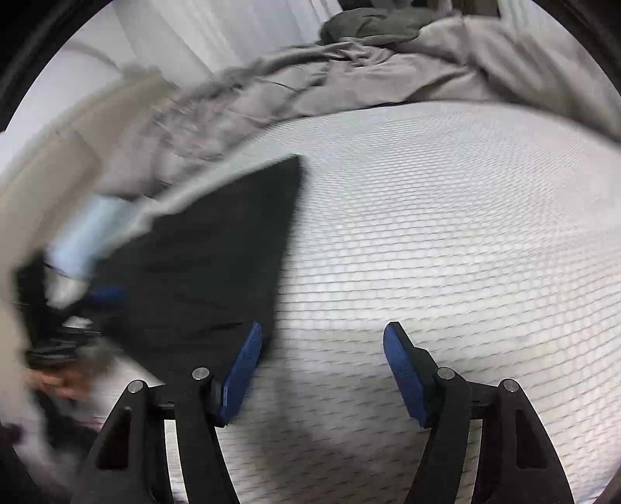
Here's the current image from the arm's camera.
The surface at column 416, row 355 has a depth from the camera of 3.3 in.
The surface at column 145, row 170 has a depth from the camera of 26.6 in.
The surface at column 338, row 381 has a depth from the camera of 5.5 in.
The surface at column 285, row 263 has a depth from the camera of 8.6 in.
